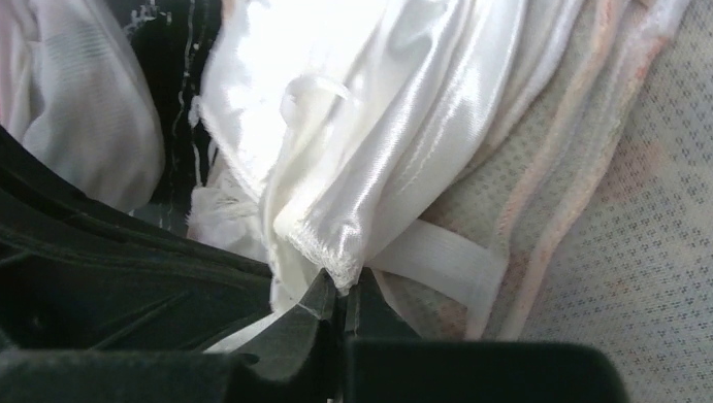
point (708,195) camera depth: 116 millimetres
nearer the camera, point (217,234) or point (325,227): Point (325,227)
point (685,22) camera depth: 117 millimetres
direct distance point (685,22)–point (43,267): 197 millimetres
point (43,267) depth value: 139 millimetres
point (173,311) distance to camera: 159 millimetres
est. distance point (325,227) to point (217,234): 91 millimetres
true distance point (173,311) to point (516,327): 121 millimetres
